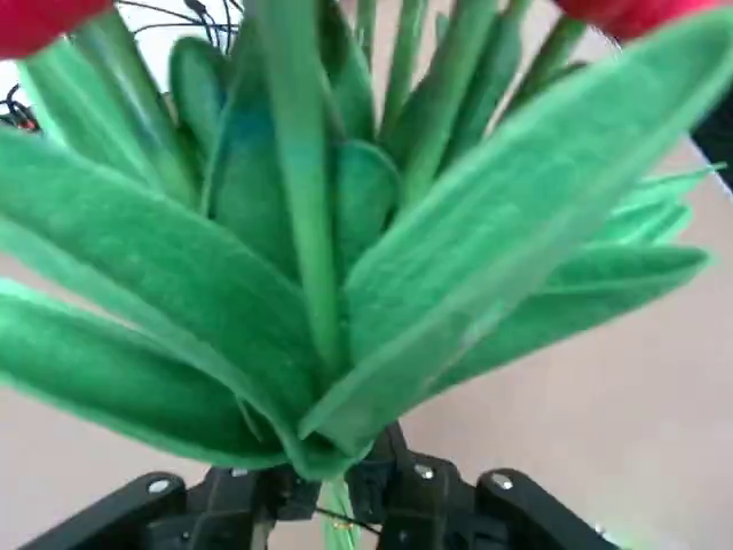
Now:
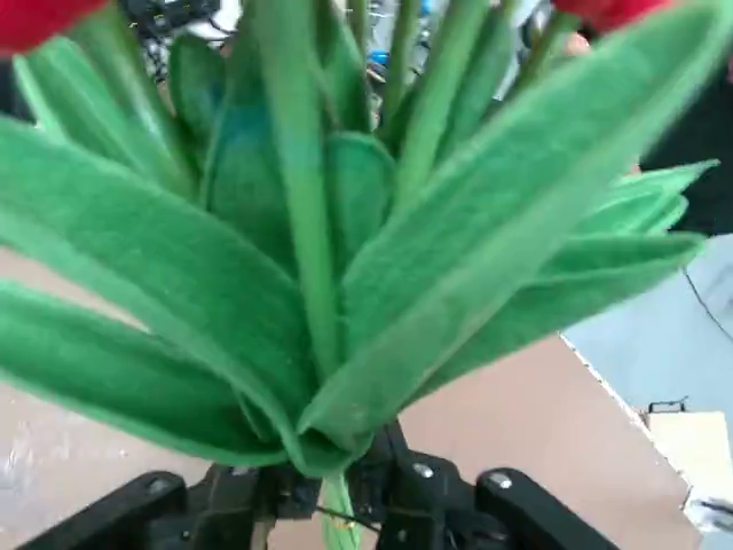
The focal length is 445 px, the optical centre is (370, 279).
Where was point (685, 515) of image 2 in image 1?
out of view
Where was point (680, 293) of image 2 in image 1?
out of view
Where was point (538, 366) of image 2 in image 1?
[716, 238]
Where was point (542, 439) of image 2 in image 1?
[714, 304]
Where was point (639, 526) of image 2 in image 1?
out of view
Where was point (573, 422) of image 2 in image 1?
out of view
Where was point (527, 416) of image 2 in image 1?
[701, 281]
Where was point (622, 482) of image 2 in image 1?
out of view
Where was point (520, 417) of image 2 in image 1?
[694, 281]
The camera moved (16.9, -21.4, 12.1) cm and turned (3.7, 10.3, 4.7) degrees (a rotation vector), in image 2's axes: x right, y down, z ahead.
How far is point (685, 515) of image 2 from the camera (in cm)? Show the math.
In image 1: out of view, so can't triangulate
Depth ≈ 79.3 cm
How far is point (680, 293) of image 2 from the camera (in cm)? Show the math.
In image 1: out of view, so can't triangulate
Depth ≈ 206.8 cm
